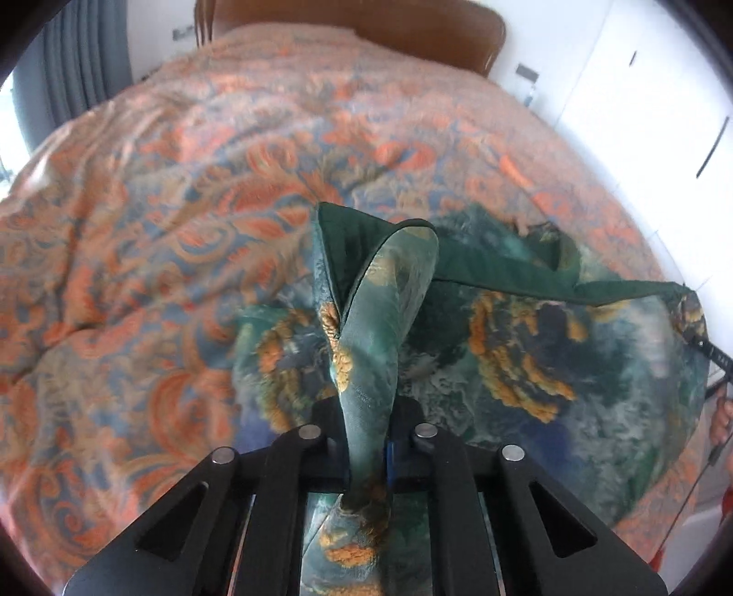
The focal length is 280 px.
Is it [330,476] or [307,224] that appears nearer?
[330,476]

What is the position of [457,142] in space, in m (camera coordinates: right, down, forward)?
(0.164, -0.277, 0.414)

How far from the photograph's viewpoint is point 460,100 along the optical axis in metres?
0.65

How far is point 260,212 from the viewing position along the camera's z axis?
0.25 metres

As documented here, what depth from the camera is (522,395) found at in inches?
7.20

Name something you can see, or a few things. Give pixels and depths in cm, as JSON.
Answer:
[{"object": "large garment", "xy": [527, 367], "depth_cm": 19.7}]

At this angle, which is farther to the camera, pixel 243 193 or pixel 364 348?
pixel 243 193

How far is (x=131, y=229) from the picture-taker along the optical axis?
0.697ft

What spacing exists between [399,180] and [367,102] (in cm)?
33.0

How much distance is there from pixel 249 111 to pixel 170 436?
48.0 cm

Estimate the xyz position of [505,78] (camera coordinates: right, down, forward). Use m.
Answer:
(0.929, -1.457, 1.223)

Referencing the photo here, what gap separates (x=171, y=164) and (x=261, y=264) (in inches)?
9.35

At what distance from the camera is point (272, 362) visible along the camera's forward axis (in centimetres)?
18.6

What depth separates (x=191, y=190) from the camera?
0.810 feet

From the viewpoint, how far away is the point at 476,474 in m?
0.06

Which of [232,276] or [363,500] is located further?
[232,276]

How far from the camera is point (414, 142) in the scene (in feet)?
1.22

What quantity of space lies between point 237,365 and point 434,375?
0.14 m
